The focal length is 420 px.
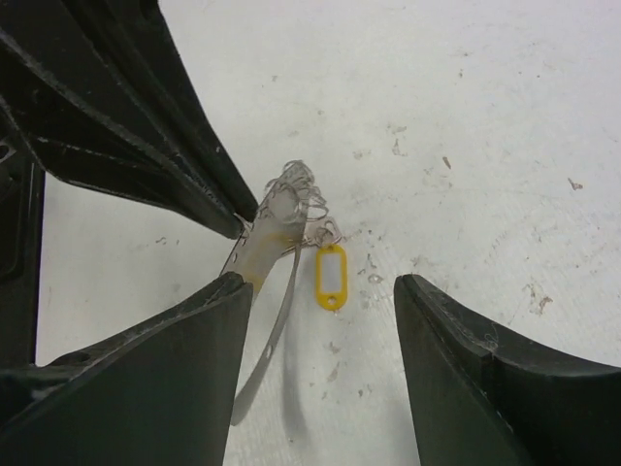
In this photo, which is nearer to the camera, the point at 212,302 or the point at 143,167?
the point at 212,302

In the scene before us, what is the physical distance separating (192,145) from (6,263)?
1.012 ft

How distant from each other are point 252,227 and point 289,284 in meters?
0.140

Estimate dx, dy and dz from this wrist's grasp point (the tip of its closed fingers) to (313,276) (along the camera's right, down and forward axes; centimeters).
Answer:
(-0.1, 1.3, 15.5)

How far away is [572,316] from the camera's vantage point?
253mm

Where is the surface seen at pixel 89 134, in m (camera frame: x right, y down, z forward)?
(-0.077, -0.034, 0.149)

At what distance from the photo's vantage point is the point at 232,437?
0.264 meters

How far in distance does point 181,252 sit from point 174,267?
13 millimetres

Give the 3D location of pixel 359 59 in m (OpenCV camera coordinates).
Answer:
(0.048, -0.167, 0.404)

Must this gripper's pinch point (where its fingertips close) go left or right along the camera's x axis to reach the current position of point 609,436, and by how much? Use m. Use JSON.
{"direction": "right", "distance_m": 0.028}

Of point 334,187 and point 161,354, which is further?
point 334,187

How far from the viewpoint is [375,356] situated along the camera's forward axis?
268 mm

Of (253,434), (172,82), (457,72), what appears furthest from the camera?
(457,72)

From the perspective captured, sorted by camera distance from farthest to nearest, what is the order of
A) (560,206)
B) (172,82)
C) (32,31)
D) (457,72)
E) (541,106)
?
(457,72) → (541,106) → (560,206) → (172,82) → (32,31)

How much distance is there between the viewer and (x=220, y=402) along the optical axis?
0.117 m

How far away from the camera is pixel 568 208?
288mm

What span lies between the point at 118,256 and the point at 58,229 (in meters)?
0.076

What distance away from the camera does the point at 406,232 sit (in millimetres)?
305

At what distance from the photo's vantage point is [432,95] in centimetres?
36.3

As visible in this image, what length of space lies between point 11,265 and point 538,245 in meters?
0.413

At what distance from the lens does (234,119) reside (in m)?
0.400

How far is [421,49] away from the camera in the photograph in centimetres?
39.3

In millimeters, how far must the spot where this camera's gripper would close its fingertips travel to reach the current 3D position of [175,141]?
70

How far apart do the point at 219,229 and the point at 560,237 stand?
0.771 ft

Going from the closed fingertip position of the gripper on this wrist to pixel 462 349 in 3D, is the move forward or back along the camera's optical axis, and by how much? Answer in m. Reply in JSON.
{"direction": "back", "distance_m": 0.070}

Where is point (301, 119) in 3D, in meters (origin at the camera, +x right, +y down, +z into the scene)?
(-0.008, -0.102, 0.381)

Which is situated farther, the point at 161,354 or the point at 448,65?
the point at 448,65
